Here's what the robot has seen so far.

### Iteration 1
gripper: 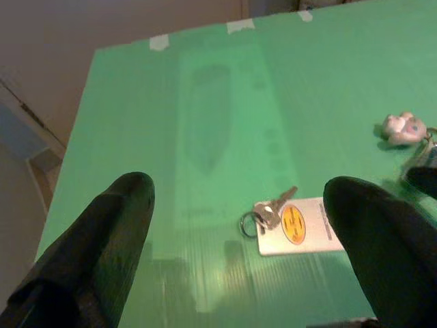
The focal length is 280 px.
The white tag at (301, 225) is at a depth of 25 cm.
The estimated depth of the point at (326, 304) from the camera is 21 cm.
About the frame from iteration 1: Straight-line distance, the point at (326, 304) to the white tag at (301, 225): 6 cm.

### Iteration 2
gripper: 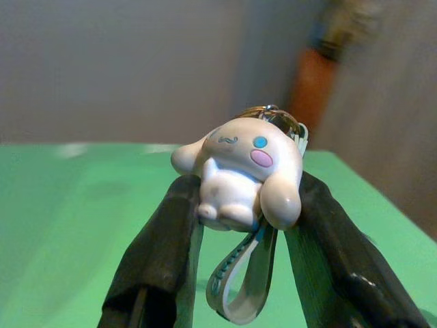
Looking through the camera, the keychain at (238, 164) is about 9 cm away.
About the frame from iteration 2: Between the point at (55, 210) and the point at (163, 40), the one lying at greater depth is the point at (163, 40).
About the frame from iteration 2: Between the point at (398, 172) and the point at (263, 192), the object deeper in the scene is the point at (398, 172).
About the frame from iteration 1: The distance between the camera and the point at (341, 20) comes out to 44 cm.
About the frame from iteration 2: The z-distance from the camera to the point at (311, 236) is 7 cm.
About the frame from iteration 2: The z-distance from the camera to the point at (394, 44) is 78 cm.
